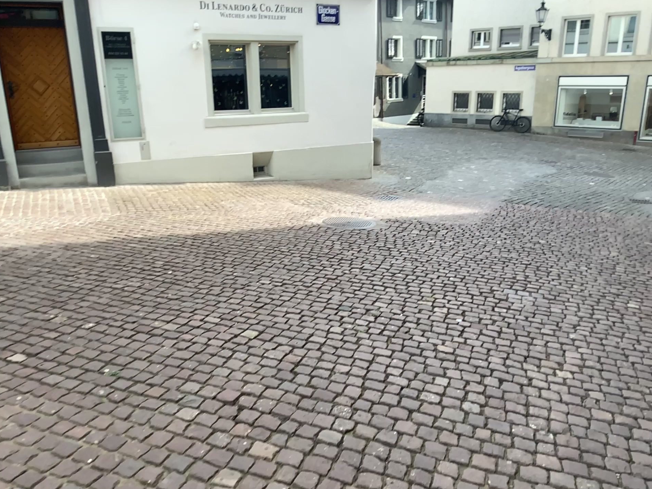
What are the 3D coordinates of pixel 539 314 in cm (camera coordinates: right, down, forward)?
(166, 55, 425)

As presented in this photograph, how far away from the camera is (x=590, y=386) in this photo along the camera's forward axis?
3129mm

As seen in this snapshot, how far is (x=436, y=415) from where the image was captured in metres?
2.74

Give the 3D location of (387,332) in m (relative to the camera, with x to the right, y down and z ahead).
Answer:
(0.42, 0.60, 3.74)

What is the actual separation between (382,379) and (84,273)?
117 inches

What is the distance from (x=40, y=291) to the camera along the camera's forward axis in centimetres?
423

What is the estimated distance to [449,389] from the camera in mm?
2999

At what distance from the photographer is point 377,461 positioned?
236 centimetres

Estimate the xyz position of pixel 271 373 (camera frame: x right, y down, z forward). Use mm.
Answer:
(-305, 730, 3074)

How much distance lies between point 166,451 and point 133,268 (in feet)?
9.47

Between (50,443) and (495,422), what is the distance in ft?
6.75

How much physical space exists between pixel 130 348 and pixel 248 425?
112 centimetres

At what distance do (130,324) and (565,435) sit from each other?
2.69m

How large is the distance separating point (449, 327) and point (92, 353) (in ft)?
7.73

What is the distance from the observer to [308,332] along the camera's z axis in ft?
12.0

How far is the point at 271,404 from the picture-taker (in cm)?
276

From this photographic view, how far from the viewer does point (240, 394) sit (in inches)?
111

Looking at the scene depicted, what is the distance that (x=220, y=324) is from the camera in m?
3.73

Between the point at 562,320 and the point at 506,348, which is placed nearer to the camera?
the point at 506,348
